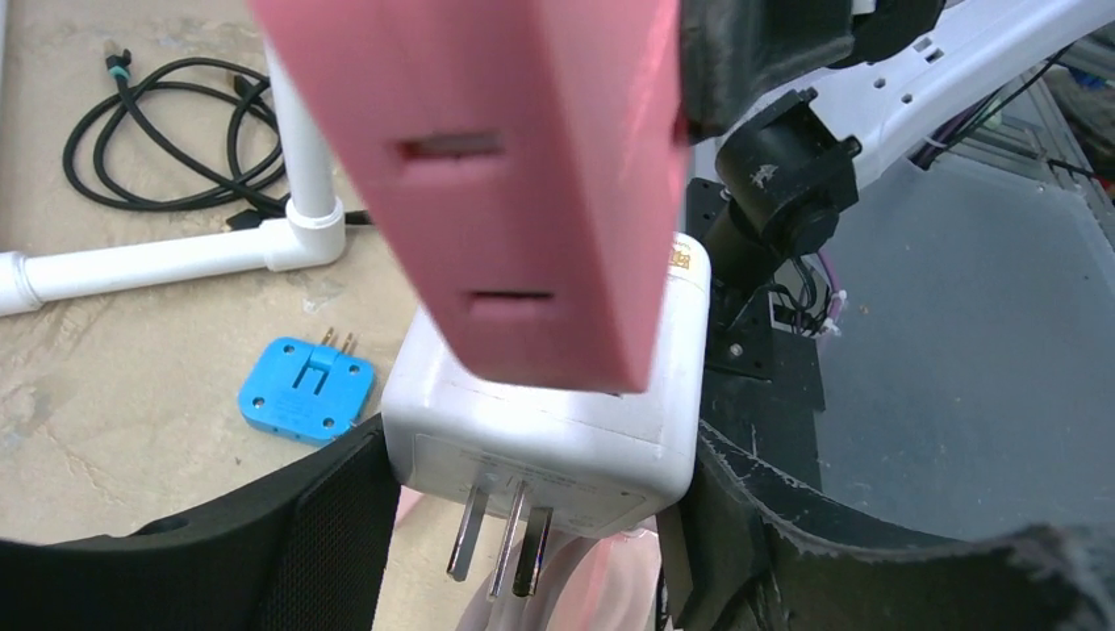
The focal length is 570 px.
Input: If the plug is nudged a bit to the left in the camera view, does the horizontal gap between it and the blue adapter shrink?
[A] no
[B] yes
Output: B
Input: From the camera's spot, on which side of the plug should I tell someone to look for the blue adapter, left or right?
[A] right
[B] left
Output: B
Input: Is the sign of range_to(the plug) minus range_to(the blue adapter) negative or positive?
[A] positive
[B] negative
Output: B
